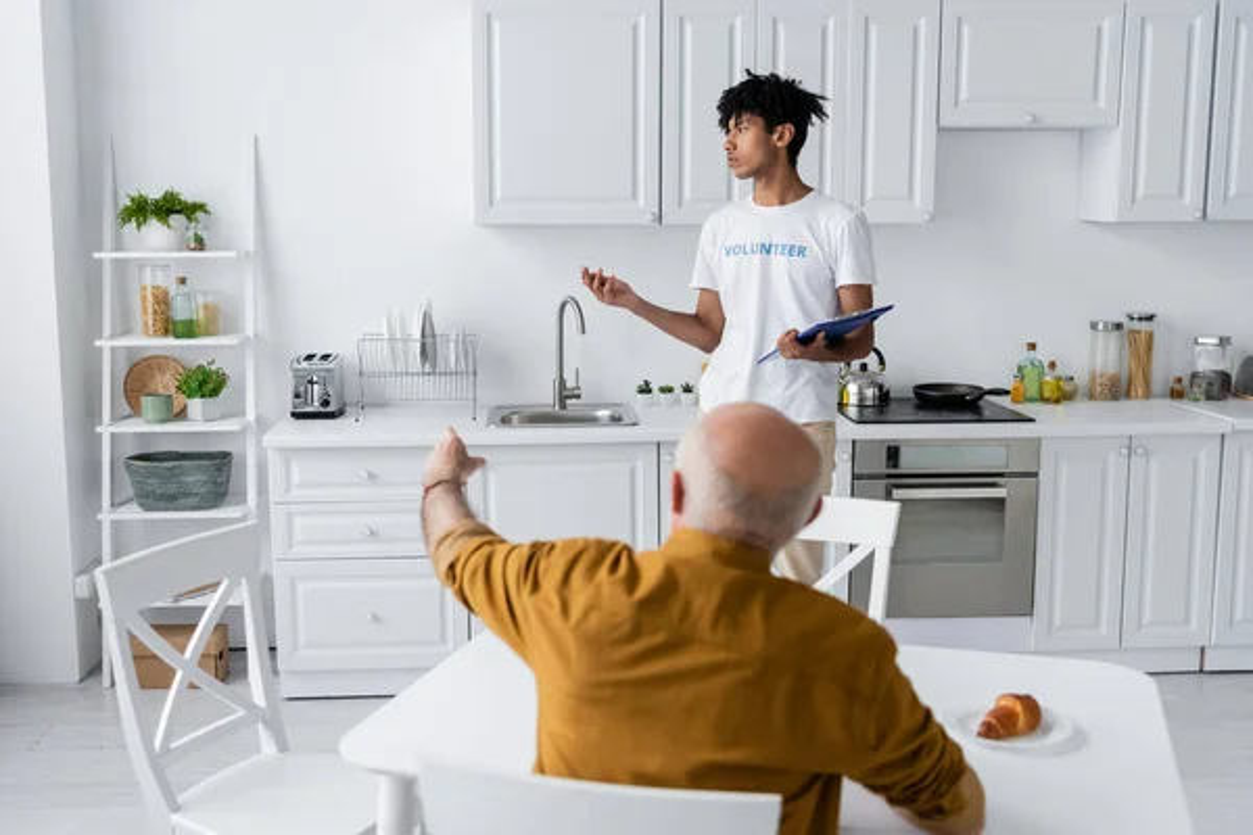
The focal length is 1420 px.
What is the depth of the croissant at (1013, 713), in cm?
199.9
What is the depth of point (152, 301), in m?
4.473
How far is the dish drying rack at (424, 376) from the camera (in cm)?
466.8
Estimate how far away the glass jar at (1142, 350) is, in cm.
477.0
